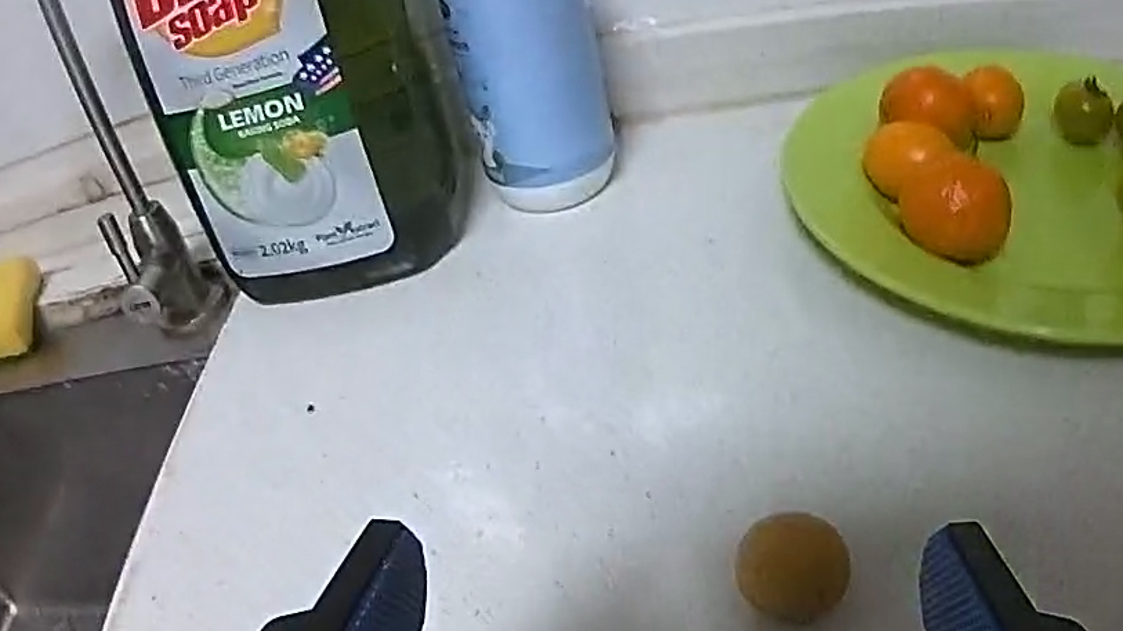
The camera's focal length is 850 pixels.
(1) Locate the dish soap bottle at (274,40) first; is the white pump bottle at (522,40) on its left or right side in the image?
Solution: right
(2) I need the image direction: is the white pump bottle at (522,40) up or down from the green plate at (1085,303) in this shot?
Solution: up
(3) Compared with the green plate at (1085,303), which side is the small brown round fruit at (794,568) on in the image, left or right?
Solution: left
